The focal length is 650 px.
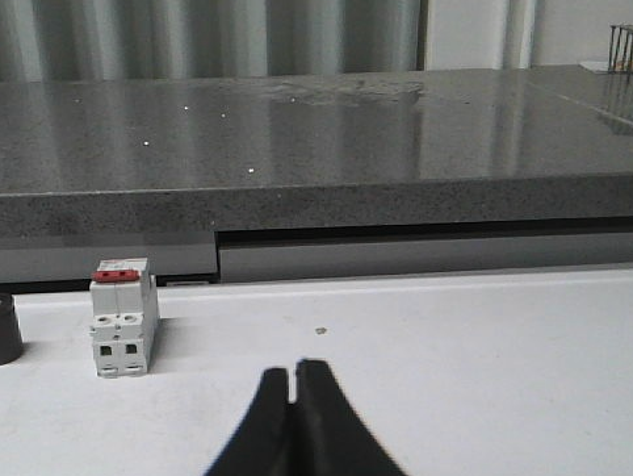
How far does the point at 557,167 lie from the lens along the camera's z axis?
59.7 cm

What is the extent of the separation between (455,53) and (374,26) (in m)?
0.143

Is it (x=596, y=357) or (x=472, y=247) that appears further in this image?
(x=472, y=247)

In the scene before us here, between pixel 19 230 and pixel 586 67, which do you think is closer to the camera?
pixel 19 230

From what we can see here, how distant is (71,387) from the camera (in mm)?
444

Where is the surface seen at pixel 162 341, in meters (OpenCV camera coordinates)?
(-0.120, 0.080, 0.498)

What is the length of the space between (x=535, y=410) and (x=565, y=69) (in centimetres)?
84.1

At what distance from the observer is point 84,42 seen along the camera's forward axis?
41.41 inches

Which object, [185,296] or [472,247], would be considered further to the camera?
[472,247]

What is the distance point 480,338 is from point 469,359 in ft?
0.106

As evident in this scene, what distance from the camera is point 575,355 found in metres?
0.485

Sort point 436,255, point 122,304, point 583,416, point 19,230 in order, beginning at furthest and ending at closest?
point 436,255, point 19,230, point 122,304, point 583,416

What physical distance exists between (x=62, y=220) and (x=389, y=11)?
71.2 cm

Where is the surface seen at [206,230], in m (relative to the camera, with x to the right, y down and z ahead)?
(-0.096, -0.006, 0.560)

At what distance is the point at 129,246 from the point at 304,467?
19.84 inches

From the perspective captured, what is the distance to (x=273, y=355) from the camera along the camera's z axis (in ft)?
1.585

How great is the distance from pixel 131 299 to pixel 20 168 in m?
0.235

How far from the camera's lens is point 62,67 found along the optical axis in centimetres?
106.0

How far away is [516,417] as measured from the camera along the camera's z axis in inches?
16.50

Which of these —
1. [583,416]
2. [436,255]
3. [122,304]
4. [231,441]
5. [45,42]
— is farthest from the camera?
[45,42]

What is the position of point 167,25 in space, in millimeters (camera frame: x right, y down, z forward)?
(-241, -343, 1041)

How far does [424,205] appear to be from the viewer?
569 millimetres

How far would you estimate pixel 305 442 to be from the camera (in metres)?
0.088
